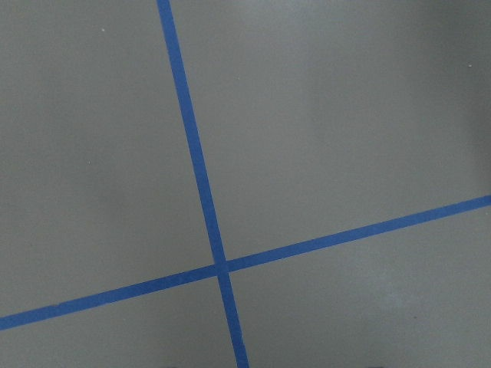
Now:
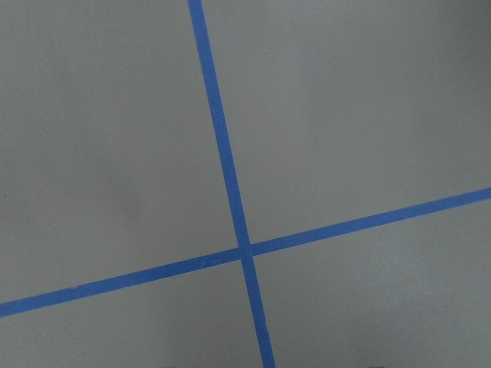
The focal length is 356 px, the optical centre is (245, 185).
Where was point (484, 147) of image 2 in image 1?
[449, 166]
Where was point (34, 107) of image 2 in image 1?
[17, 133]
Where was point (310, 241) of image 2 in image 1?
[283, 257]
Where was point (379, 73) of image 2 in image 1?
[347, 98]
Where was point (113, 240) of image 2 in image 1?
[94, 259]
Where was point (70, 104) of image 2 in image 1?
[52, 130]
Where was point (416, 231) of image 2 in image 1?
[385, 247]
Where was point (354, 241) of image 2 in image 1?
[325, 256]
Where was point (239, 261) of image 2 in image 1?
[216, 277]
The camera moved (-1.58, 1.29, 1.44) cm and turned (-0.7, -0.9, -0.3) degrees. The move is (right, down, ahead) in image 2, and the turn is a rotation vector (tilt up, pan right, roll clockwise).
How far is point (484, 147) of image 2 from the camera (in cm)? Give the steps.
Match in image 1: (449, 166)
Lens distortion: small
Corrected for the turn = (449, 166) rotated by (0.7, 0.9, 0.3) degrees = (457, 163)
Disparity in x = 457 - 484 = -27 px
Pixels from centre = 457 - 245 = 212 px
Depth = (focal length × move right - pixels from centre × move ahead) / disparity = (356 × (-1.58) - 212 × 1.44) / (-27) = (-562.48 - 305.28) / (-27) = -867.76 / (-27) = 32.1 cm
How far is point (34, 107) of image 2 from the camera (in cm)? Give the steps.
Match in image 1: (17, 133)
Lens distortion: small
Corrected for the turn = (17, 133) rotated by (0.7, 0.9, 0.3) degrees = (25, 128)
Disparity in y = 128 - 107 = 21 px
Pixels from centre = 128 - 185 = -57 px
Depth = (focal length × move down - pixels from centre × move ahead) / disparity = (356 × 1.29 - (-57) × 1.44) / 21 = (459.24 - (-82.08)) / 21 = 541.32 / 21 = 25.8 cm
